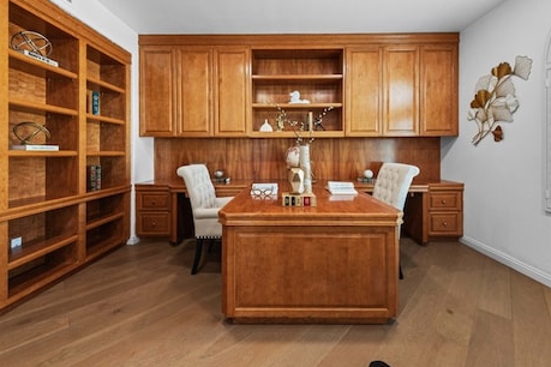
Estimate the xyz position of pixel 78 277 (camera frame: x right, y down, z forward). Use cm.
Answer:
(-176, 82, 258)

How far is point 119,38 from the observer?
2992 mm

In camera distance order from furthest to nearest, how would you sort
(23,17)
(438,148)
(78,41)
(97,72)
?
1. (438,148)
2. (97,72)
3. (78,41)
4. (23,17)

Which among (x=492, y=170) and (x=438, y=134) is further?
(x=438, y=134)

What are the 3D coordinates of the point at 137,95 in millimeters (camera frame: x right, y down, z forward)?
(-1779, -1176, 3432)

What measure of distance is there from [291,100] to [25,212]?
2.88 metres

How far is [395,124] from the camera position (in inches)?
134

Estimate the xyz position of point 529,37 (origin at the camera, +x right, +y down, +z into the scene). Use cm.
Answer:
(234, -135, 225)

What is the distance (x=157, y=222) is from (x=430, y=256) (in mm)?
3214

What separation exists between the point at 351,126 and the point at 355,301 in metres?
2.26

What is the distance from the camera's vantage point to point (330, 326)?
1855mm

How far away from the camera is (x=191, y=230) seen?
12.4ft

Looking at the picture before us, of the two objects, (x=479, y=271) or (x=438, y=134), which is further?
(x=438, y=134)

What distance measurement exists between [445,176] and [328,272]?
2.82 m

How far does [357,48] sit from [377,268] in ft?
9.08

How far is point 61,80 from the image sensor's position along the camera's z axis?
8.14 ft

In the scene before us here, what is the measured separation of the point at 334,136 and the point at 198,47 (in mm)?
2116

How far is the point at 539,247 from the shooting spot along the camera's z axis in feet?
7.72

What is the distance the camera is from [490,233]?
290cm

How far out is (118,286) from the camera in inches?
95.7

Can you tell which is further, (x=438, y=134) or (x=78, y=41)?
(x=438, y=134)

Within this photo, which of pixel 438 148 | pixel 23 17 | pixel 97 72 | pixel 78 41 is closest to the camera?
pixel 23 17

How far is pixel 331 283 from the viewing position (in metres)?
1.80
